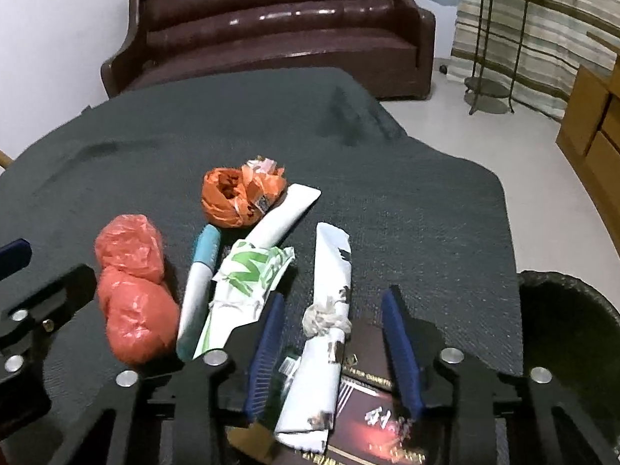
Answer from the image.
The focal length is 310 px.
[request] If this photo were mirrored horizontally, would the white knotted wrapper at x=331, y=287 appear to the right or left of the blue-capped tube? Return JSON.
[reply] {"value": "left"}
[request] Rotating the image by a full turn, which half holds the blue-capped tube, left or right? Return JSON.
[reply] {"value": "left"}
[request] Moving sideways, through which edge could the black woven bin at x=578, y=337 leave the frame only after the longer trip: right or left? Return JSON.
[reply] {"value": "left"}
